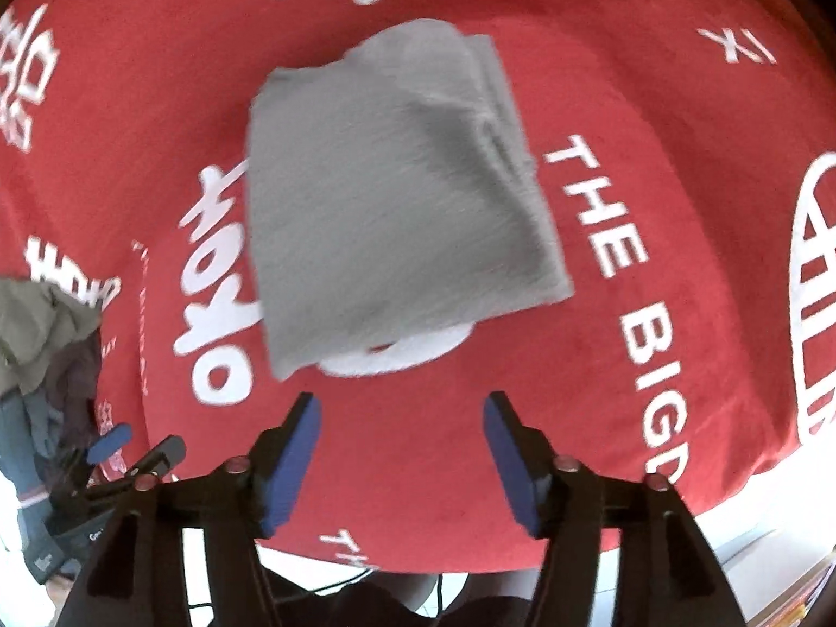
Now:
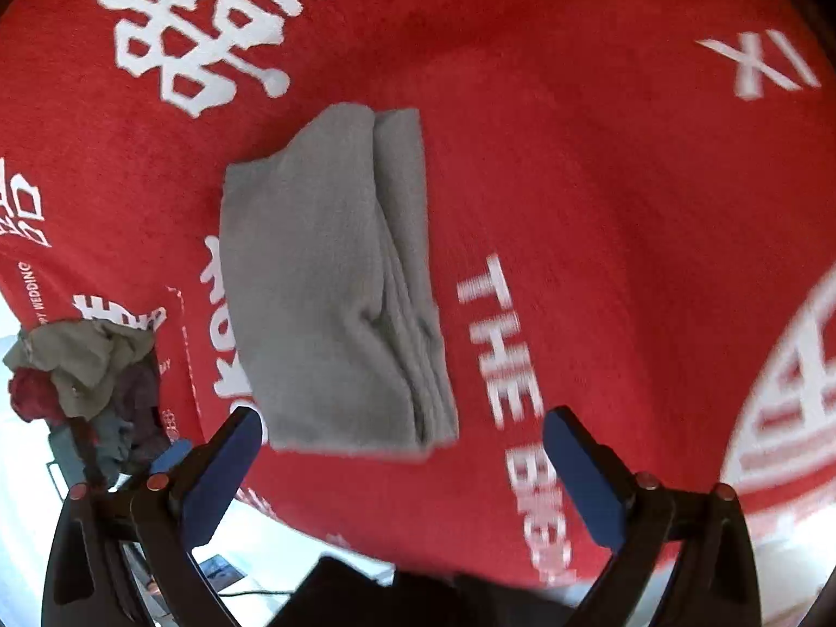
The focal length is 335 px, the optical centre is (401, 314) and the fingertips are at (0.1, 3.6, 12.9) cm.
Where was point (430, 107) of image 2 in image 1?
[502, 43]
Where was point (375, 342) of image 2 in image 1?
[497, 160]
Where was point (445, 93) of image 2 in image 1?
[514, 36]
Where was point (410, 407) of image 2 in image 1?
[542, 228]
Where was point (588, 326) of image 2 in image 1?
[662, 191]
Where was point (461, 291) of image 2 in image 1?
[551, 158]
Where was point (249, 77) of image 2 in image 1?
out of view
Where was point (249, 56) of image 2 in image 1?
out of view
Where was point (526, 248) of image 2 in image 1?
[599, 134]
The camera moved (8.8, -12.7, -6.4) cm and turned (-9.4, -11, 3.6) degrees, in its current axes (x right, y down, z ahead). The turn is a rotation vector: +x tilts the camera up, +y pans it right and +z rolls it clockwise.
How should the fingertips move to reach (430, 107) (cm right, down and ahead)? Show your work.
In image 1: (502, 43)
Lens distortion: too large to triangulate
Estimated depth ≈ 22.0 cm
Right of the camera ≈ 2.3 cm
Down from the camera ≈ -15.8 cm
Offset = (right, down, depth) - fingertips = (2.3, -15.8, 22.0) - (0.1, 3.6, 12.9) = (2.2, -19.4, 9.1) cm
Between the fingers? no
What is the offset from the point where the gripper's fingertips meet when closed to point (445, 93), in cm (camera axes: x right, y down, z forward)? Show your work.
In image 1: (514, 36)
Lens distortion: too large to triangulate
Estimated depth ≈ 21.3 cm
Right of the camera ≈ 3.4 cm
Down from the camera ≈ -16.9 cm
Offset = (right, down, depth) - fingertips = (3.4, -16.9, 21.3) - (0.1, 3.6, 12.9) = (3.3, -20.5, 8.4) cm
Between the fingers? no
